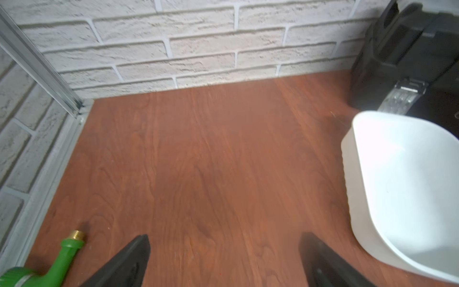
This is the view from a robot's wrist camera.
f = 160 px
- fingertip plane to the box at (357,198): 12.5 centimetres
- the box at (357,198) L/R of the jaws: right
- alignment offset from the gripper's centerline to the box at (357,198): 20.3 centimetres to the right, then 9.2 centimetres down
